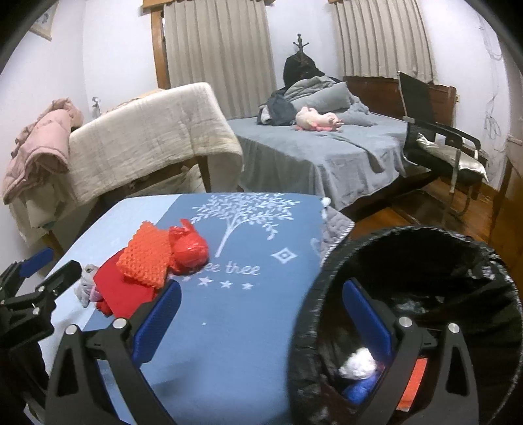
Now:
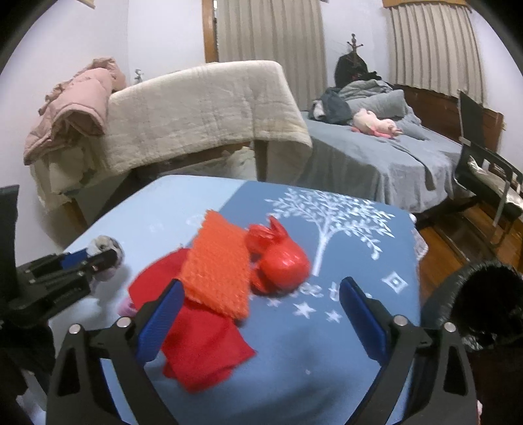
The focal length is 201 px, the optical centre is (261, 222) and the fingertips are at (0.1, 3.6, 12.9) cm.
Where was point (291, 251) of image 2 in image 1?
[191, 240]
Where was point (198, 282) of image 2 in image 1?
[128, 264]
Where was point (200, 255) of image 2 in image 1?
[132, 250]
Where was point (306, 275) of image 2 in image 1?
[204, 256]
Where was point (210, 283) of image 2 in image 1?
[137, 265]
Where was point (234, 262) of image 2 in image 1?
[157, 252]
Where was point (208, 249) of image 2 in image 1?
[138, 246]
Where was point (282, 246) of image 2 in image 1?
[186, 238]
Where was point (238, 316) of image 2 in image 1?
[155, 285]
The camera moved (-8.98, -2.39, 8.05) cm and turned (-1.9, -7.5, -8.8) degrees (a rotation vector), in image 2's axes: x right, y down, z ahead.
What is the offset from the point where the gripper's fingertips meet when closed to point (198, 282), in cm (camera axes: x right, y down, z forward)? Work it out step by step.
Match in image 1: (128, 264)
Lens distortion: large, but it mostly cancels out here
Corrected for the turn = (128, 264) rotated by (1.9, 7.5, 8.8) degrees = (160, 237)
Disparity in y = 237 - 282 = -45 px
Pixels from centre = 237 - 222 = 15 px
Depth = (focal length * move down - pixels from centre * move ahead) / disparity = (201 * (-2.39) - 15 * 8.05) / (-45) = (-480.39 - 120.75) / (-45) = -601.14 / (-45) = 13.4 cm
Right of the camera ~ -4.5 cm
Down from the camera ~ 4.3 cm
From the fingertips = (right, down, depth) - fingertips = (-4.5, 4.3, 13.4) - (0.1, 3.6, 12.9) = (-4.6, 0.7, 0.5) cm
Would closing now pinch that exact spot? maybe
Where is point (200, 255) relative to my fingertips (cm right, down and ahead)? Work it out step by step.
Match in image 1: (132, 250)
Lens distortion: too large to triangulate
Estimated depth ~ 15.7 cm
Right of the camera ~ -5.0 cm
Down from the camera ~ 2.7 cm
From the fingertips = (right, down, depth) - fingertips = (-5.0, 2.7, 15.7) - (0.1, 3.6, 12.9) = (-5.1, -0.9, 2.8) cm
Would closing now pinch that exact spot? no
